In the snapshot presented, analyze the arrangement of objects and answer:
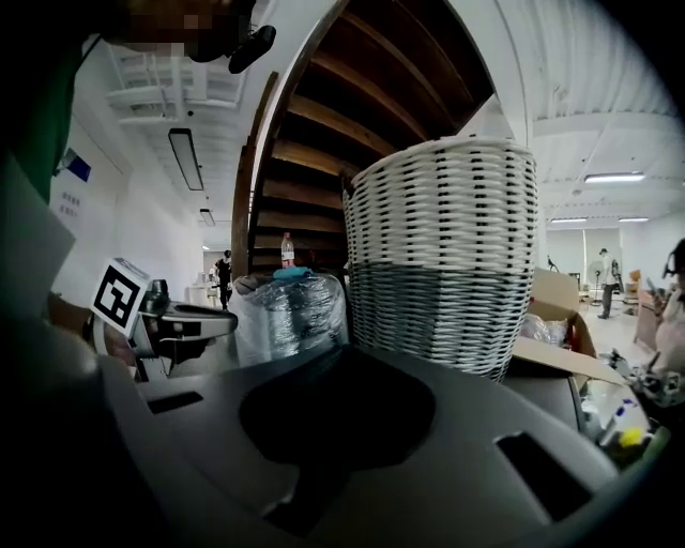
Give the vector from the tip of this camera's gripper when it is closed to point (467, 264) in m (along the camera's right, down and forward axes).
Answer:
(0.141, -0.059, 0.045)

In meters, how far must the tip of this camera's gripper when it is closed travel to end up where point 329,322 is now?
0.69

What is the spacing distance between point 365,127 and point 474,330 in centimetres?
129.3

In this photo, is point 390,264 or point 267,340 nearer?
point 390,264

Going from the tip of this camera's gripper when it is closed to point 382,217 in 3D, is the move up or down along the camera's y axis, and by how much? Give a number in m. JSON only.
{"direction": "up", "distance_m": 0.122}

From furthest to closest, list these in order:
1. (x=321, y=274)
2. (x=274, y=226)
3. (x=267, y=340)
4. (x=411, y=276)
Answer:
(x=274, y=226) > (x=321, y=274) > (x=267, y=340) > (x=411, y=276)

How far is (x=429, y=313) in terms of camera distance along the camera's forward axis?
0.19 metres

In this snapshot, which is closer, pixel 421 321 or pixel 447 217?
pixel 447 217

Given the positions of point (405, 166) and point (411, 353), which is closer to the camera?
point (405, 166)

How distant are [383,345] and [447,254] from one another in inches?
6.57

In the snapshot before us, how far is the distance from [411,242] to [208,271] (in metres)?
6.50

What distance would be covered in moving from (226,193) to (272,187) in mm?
2467

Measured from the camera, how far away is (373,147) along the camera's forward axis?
37.99 inches

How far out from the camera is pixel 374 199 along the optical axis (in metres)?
0.21

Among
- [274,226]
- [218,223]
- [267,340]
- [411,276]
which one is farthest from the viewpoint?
[218,223]

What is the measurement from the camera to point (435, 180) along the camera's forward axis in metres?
0.15

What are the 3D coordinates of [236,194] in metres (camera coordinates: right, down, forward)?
(-1.013, -0.712, 1.272)

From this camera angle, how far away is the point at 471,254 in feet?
0.48

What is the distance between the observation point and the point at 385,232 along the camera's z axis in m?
0.21

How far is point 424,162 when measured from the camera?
147 millimetres

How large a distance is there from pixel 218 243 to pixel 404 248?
18.864ft

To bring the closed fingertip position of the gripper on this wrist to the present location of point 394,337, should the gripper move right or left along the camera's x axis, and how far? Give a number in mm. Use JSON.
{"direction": "right", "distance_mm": 81}

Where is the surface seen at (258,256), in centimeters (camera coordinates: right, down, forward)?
(-86.8, -13.9, 152.7)

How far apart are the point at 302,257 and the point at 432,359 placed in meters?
1.65

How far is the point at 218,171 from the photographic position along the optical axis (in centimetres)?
186.2

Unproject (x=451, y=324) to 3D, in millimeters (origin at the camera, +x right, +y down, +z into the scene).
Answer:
(131, 67, 172)

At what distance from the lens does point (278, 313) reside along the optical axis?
0.63 metres
